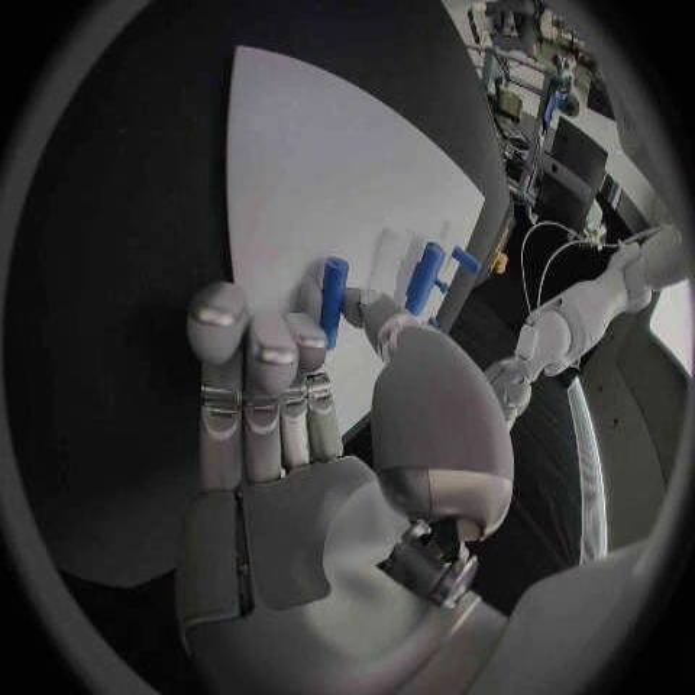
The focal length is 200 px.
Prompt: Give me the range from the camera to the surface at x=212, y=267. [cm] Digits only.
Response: 8.2

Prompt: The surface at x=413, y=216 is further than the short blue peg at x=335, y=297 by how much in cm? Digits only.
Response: 2.8

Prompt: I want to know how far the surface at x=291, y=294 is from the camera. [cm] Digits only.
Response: 11.9

